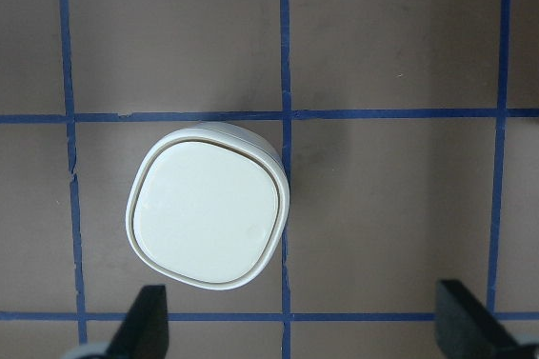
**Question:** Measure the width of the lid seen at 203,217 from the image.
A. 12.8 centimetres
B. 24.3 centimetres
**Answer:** A.

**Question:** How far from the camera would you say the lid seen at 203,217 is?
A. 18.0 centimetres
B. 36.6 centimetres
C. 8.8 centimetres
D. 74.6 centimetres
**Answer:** B.

